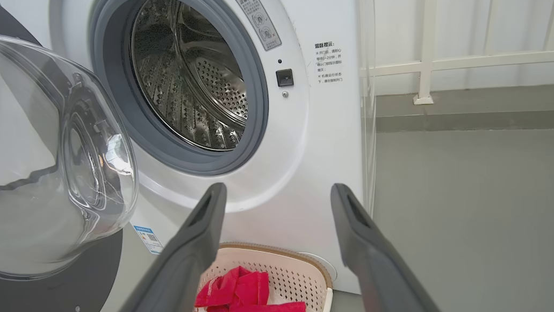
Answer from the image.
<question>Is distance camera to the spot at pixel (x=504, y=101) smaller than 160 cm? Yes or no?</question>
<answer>yes</answer>
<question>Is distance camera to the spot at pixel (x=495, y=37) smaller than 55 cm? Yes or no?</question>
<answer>no</answer>
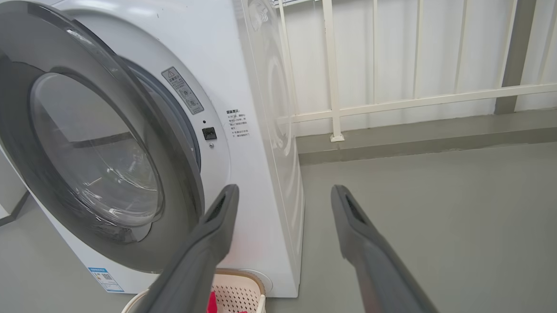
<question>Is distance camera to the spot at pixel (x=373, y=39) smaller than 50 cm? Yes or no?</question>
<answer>no</answer>
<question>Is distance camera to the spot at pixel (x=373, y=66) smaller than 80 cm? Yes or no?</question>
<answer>no</answer>
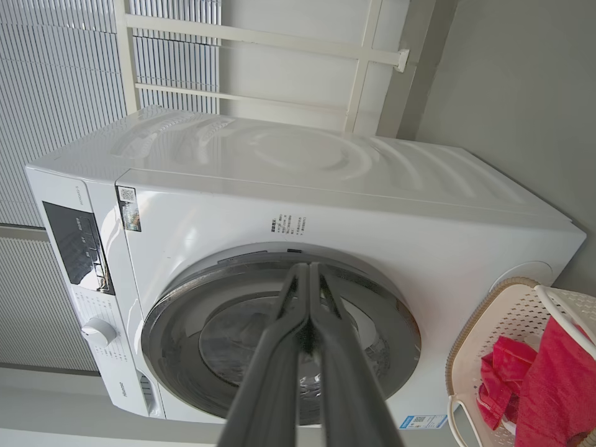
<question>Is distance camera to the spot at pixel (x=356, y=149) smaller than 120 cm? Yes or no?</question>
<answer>yes</answer>
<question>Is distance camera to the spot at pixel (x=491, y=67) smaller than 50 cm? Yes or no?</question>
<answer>no</answer>
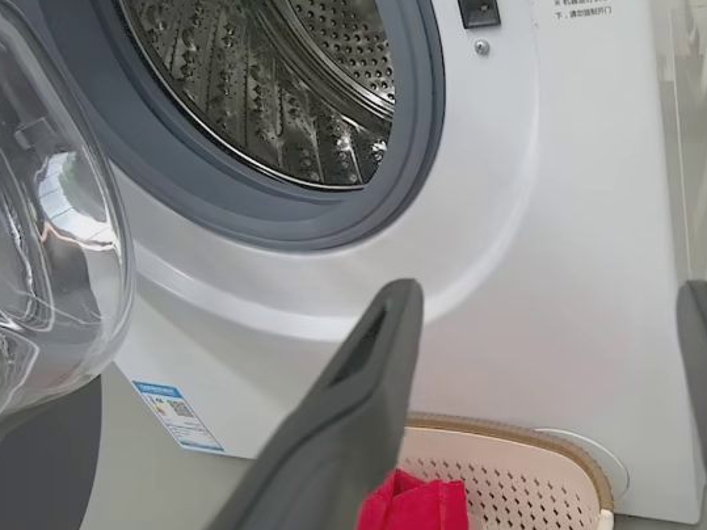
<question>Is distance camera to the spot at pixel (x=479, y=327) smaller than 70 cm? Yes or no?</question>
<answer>yes</answer>
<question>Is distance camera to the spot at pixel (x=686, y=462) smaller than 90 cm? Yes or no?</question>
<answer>yes</answer>
